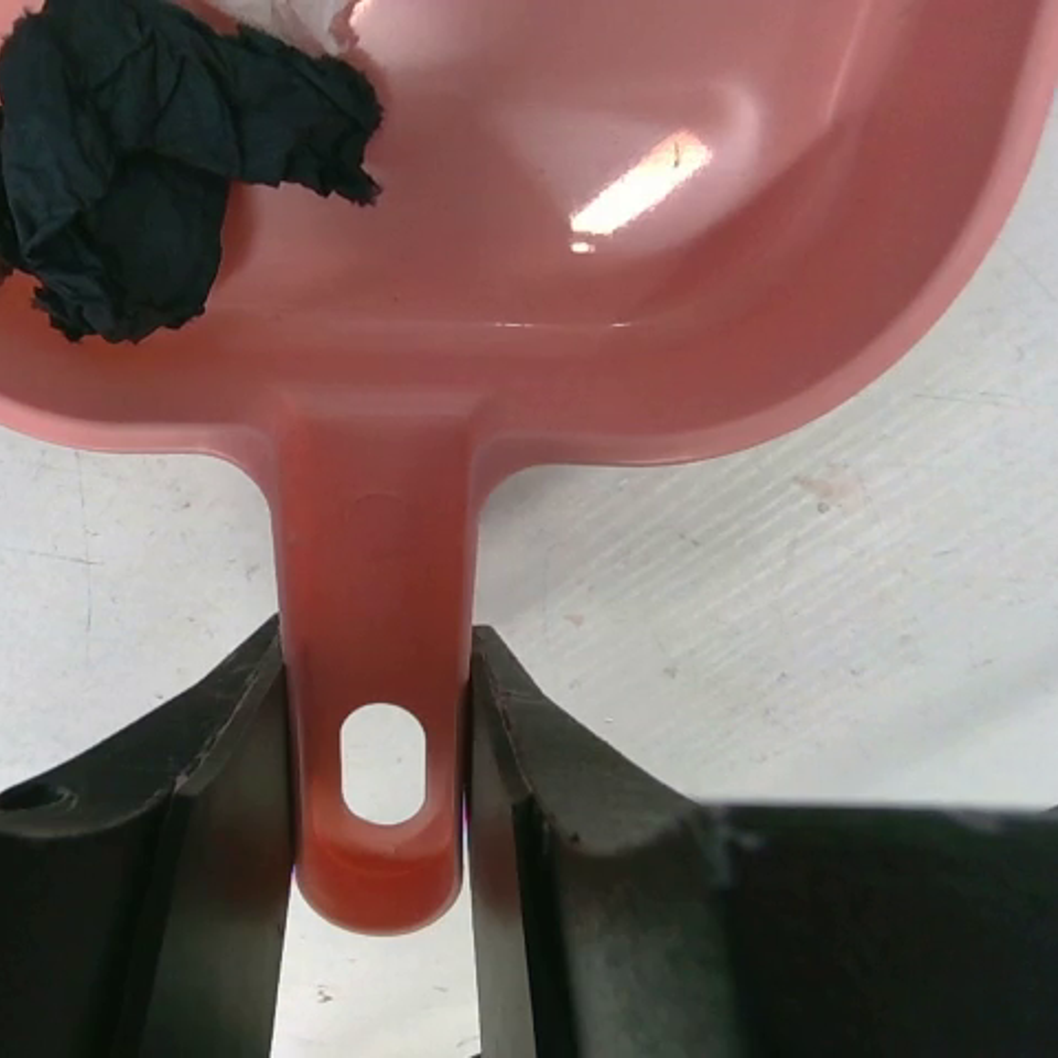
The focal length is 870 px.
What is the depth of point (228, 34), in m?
0.112
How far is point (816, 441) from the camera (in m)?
0.156
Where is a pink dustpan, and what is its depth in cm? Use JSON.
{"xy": [662, 225], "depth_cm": 12.5}
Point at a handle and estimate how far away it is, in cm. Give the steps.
Pixel: (371, 512)
Opposite edges: (287, 674), (466, 674)
Span in the image = 466 - 287 = 179 px
Actual span ≈ 2.4 cm
Depth = focal length · actual span / span in the image = 870 · 2.4 / 179 = 11.7 cm
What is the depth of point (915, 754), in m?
0.205
